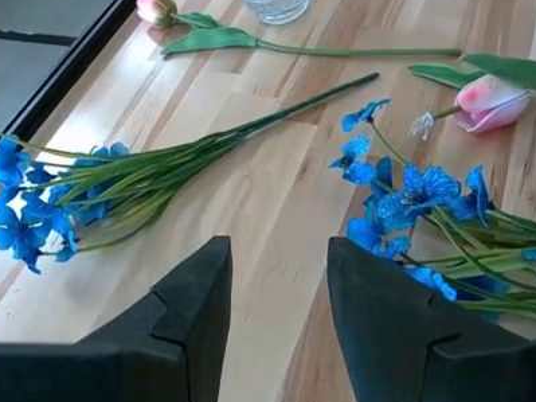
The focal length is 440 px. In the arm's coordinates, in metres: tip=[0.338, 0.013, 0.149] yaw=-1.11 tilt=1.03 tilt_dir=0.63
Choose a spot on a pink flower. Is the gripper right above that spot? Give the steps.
Pink flower: at (156, 6)
Going straight down, the gripper lands at: (348, 395)
Offset right in the image ≈ -0.138 m
Offset up in the image ≈ 0.372 m
Image right, in the arm's axes = (cos(yaw), sin(yaw)) = (cos(-1.11), sin(-1.11)) = (0.445, -0.896)
Image up, in the arm's axes = (-sin(yaw), cos(yaw)) = (0.896, 0.445)
Move = offset right · image right + offset up · image up = -0.138 · (0.445, -0.896) + 0.372 · (0.896, 0.445) = (0.272, 0.289) m
New position = tip + move = (0.338, 0.013) + (0.272, 0.289) = (0.610, 0.302) m
Distance to move = √(0.272² + 0.289²) = 0.397 m
Lined up (within 0.02 m)? 0.397 ≥ 0.02, so no
